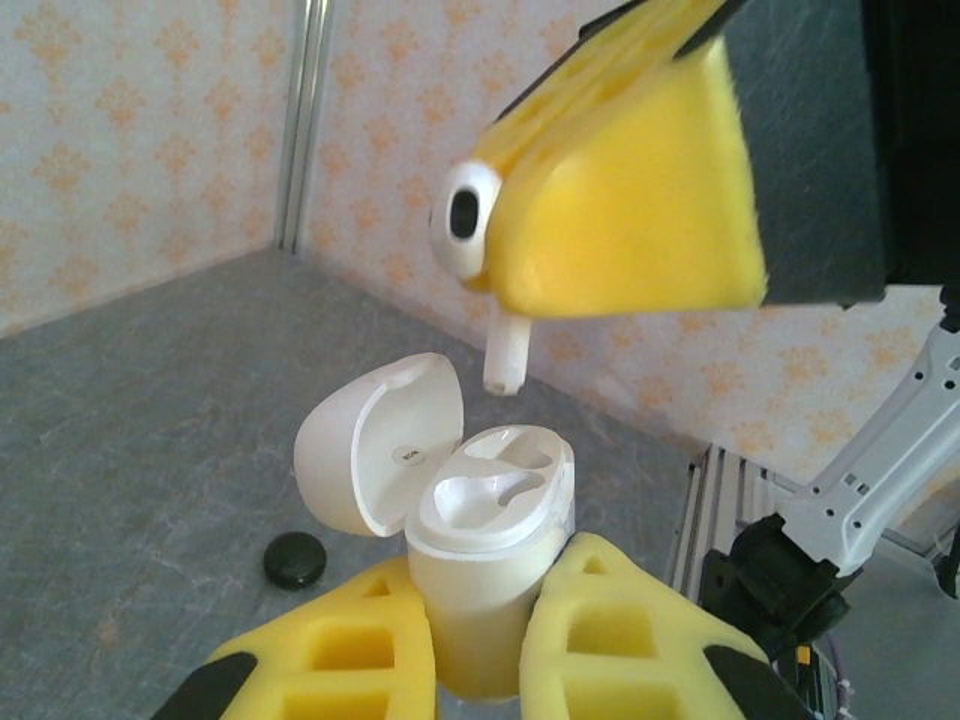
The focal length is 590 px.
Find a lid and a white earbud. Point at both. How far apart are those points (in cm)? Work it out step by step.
Lid: pixel (375, 443), depth ≈ 8.7 cm
White earbud: pixel (468, 194), depth ≈ 7.5 cm
Gap across the image ≈ 3.6 cm
Depth gap = 8.7 - 7.5 = 1.2 cm
Distance = √(gap across the image² + depth gap²) = √(3.6² + 1.2²) = 3.8 cm
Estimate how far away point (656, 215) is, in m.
0.075
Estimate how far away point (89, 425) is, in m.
0.545
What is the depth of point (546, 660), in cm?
6.2
